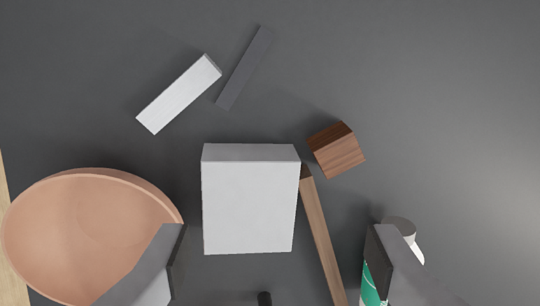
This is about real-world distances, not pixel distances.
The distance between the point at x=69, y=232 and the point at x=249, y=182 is 16 cm.
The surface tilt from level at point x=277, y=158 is 89 deg.
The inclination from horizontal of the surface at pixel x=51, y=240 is 44 deg.
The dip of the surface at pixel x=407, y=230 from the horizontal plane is 90 deg.
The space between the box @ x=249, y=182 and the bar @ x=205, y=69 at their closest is 3 cm.
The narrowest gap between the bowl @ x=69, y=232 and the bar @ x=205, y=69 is 3 cm.
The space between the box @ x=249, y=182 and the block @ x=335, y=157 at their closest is 1 cm.
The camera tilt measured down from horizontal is 65 deg.
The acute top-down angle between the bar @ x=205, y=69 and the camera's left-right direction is 39 deg.
